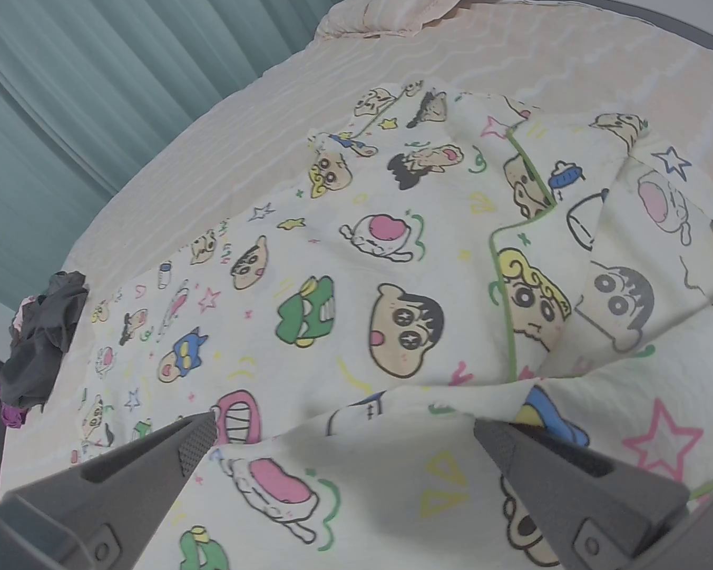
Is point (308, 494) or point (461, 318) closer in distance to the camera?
point (308, 494)

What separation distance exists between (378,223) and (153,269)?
0.932ft

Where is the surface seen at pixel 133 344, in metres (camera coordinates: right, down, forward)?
(-0.238, 0.065, 0.235)

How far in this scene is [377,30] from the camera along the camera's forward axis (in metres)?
0.515

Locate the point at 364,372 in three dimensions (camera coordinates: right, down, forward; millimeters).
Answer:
(4, 40, 123)

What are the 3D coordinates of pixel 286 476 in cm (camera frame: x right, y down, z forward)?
(-3.0, 8.6, 10.5)

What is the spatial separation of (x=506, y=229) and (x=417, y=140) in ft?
0.432

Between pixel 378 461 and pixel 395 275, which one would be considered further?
pixel 395 275

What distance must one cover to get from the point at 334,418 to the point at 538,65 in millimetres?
390

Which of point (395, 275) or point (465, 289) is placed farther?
point (395, 275)

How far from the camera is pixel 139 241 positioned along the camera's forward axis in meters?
0.401

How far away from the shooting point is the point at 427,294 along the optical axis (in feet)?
0.473

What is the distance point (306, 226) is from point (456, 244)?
11.4 cm

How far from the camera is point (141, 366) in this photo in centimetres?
21.2

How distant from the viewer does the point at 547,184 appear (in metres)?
0.124

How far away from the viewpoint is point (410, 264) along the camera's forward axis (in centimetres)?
15.9

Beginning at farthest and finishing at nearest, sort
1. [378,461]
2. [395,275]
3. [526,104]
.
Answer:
[526,104] > [395,275] > [378,461]

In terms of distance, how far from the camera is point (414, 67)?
31.7cm

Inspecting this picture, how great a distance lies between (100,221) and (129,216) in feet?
1.698

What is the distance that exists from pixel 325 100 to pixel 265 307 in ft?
1.166

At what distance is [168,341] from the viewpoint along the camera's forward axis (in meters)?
0.211

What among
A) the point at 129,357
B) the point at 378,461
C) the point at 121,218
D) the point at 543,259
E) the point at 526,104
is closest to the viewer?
the point at 378,461

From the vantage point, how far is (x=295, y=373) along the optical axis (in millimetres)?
143
